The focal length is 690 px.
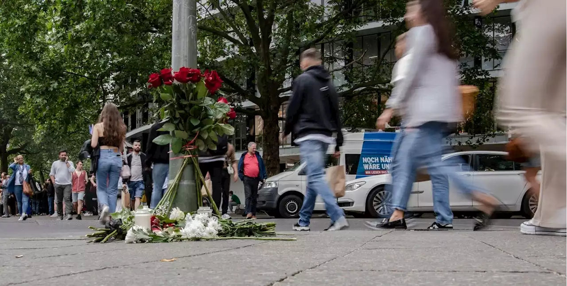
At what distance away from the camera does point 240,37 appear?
2198 centimetres

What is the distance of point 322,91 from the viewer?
7.53 meters

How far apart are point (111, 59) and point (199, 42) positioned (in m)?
5.73

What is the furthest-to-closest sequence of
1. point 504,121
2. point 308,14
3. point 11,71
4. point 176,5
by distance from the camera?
point 11,71 → point 308,14 → point 176,5 → point 504,121

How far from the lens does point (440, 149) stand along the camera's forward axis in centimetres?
604

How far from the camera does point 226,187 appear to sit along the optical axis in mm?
13672

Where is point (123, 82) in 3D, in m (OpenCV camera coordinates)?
(-4.75, -1.81, 20.50)

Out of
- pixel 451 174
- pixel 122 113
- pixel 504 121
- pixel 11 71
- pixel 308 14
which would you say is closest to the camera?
pixel 504 121

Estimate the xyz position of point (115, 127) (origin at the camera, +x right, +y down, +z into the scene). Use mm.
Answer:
(-2167, -203, 8906)

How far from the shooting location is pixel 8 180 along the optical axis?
71.8 ft

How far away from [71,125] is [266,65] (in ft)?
21.0

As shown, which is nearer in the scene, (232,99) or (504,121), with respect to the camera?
(504,121)

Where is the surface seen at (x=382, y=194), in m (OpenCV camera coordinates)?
(2.24, 1.17, 15.62)

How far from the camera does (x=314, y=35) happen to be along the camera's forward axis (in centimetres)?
2052

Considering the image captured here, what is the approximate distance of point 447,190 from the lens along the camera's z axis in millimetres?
7293

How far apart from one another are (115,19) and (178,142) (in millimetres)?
12326

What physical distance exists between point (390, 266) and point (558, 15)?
138 centimetres

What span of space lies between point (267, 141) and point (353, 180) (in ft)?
19.1

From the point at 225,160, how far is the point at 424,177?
5.18 metres

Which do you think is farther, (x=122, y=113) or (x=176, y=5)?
(x=122, y=113)

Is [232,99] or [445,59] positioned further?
[232,99]

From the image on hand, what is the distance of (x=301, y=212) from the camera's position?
7.95 metres

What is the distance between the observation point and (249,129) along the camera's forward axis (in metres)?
42.1
